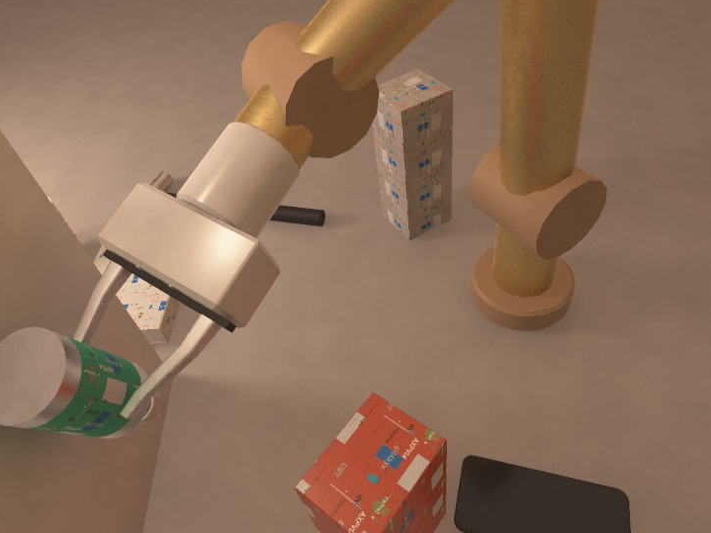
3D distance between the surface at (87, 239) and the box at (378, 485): 67 centimetres
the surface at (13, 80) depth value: 130 centimetres
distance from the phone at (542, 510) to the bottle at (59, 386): 40 centimetres
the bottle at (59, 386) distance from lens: 31 centimetres
